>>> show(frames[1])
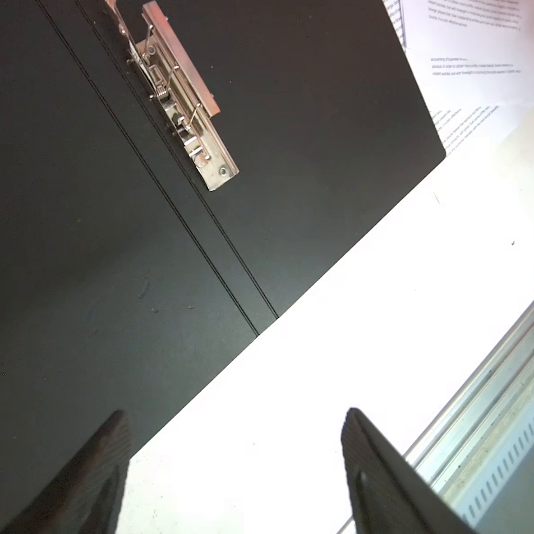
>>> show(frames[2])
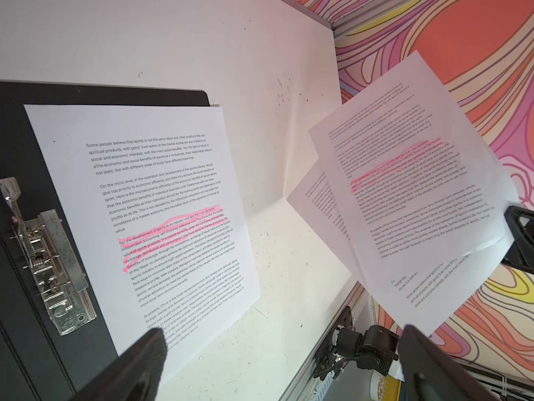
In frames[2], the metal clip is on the left.
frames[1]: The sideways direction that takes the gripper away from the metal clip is right.
